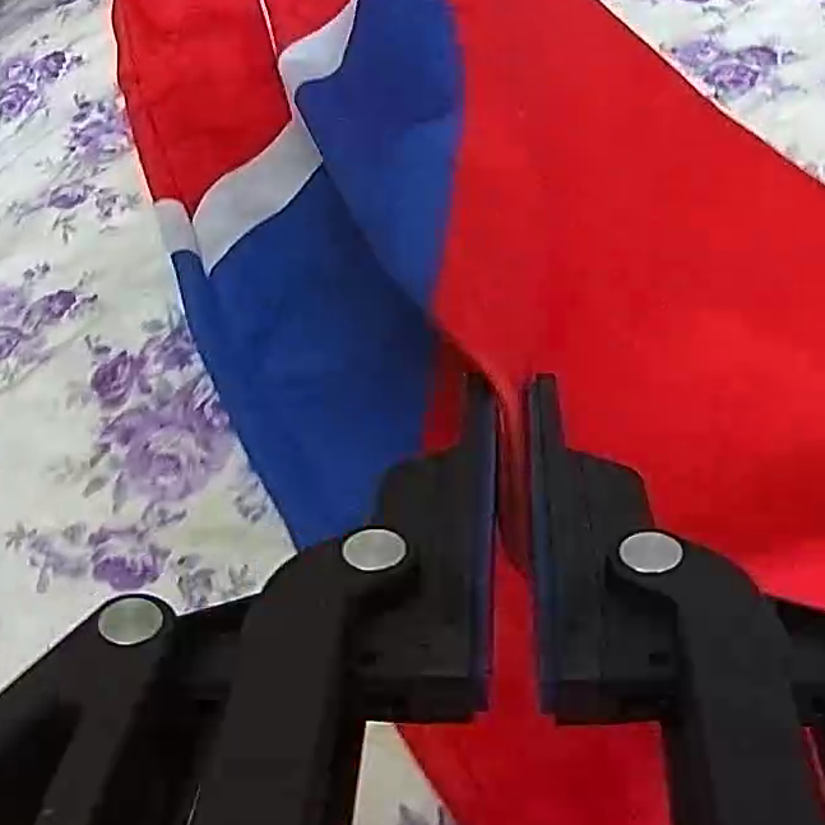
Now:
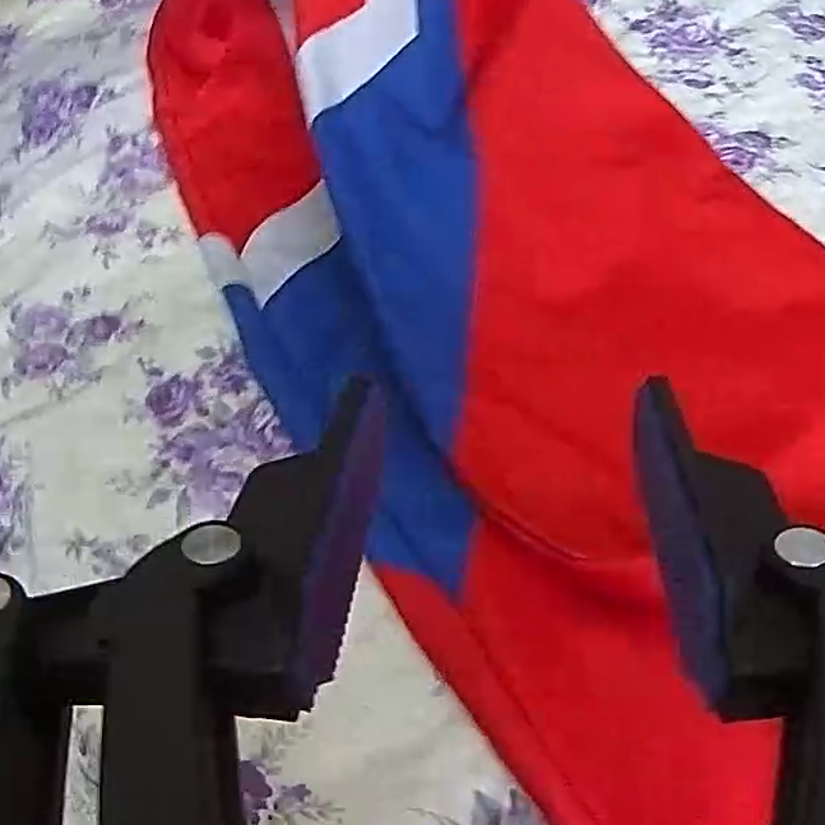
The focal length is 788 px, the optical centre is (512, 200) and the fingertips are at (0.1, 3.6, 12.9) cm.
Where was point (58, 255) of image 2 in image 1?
[22, 232]
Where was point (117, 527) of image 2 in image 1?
[56, 517]
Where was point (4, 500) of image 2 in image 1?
out of view
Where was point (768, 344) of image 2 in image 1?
[757, 290]
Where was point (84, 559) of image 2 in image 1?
[23, 551]
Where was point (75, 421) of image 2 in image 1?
[23, 407]
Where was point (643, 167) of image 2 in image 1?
[617, 106]
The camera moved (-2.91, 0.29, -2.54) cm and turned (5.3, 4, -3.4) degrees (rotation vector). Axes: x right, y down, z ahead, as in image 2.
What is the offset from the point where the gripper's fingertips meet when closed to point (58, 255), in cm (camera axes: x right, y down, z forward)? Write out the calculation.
Same point in image 1: (22, 232)
Lens distortion: too large to triangulate
Depth by eye ~ 26.4 cm
Right of the camera ~ -17.3 cm
Down from the camera ~ 2.1 cm
Offset = (right, down, depth) - fingertips = (-17.3, 2.1, 26.4) - (0.1, 3.6, 12.9) = (-17.4, -1.5, 13.5) cm
Would closing now pinch that exact spot? no
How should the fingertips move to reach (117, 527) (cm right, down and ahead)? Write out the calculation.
Same point in image 1: (56, 517)
Lens distortion: too large to triangulate
Depth by eye ~ 17.4 cm
Right of the camera ~ -10.3 cm
Down from the camera ~ 8.5 cm
Offset = (right, down, depth) - fingertips = (-10.3, 8.5, 17.4) - (0.1, 3.6, 12.9) = (-10.4, 4.9, 4.5) cm
Would closing now pinch that exact spot? no
